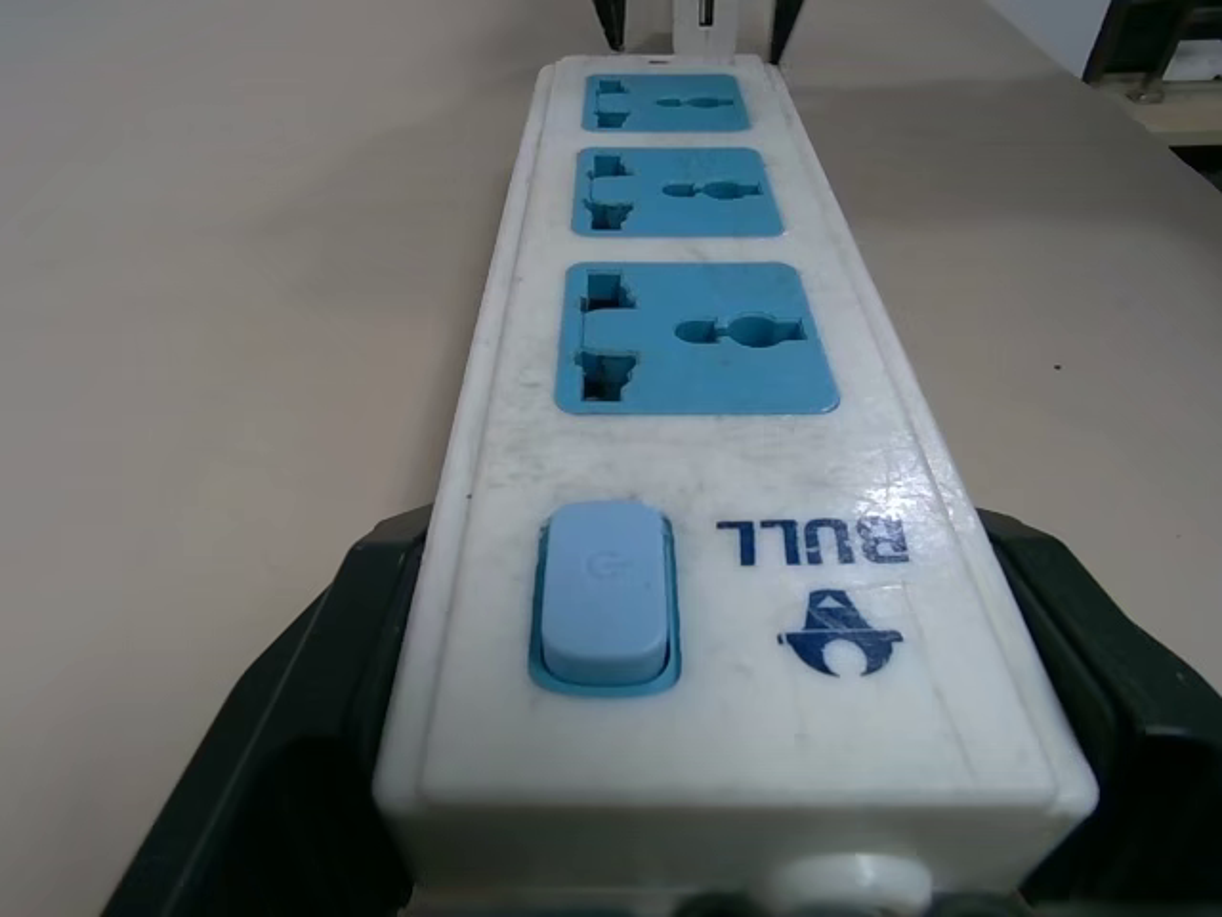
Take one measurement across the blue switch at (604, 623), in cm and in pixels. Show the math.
True size ≈ 1.8 cm
Edges: (604, 501), (604, 694)
Apparent size = 694 - 501 = 193 px
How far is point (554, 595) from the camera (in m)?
0.064
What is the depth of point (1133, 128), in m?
0.210
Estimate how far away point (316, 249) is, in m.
0.167
